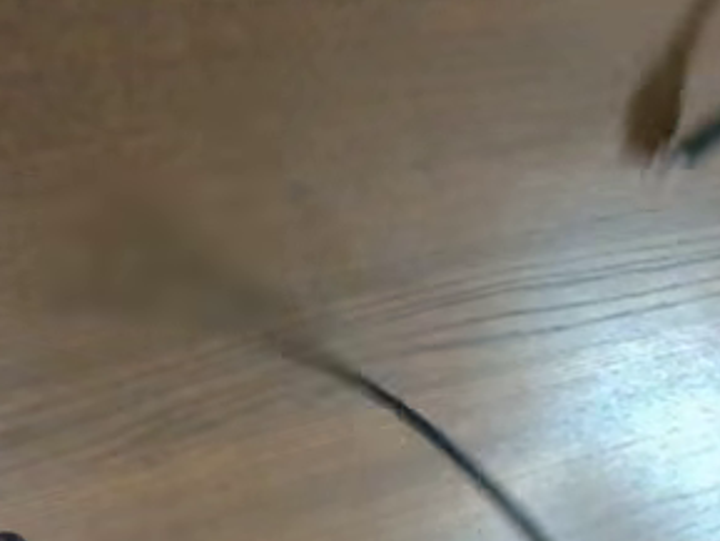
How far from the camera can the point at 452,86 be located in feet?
1.08

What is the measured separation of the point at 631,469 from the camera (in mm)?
396

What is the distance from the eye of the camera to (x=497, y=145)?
34.0cm

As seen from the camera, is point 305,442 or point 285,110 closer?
point 285,110

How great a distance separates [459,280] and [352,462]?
0.301ft

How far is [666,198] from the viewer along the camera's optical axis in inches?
14.51

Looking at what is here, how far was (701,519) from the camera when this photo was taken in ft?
1.37

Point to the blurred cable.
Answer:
(514, 517)

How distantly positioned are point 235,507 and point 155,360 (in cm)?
7.3

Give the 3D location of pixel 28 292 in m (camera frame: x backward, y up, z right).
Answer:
(-0.304, -0.008, -0.118)

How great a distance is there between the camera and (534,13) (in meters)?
0.33

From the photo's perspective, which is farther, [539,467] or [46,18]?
[539,467]

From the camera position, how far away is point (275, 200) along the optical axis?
0.32m

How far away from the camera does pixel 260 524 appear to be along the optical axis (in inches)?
13.64

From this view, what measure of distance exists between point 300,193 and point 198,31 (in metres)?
0.07

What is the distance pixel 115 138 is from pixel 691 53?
0.25 metres

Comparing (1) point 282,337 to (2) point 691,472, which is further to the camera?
(2) point 691,472

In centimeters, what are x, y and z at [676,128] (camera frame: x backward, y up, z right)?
(-36.2, 6.5, 14.6)
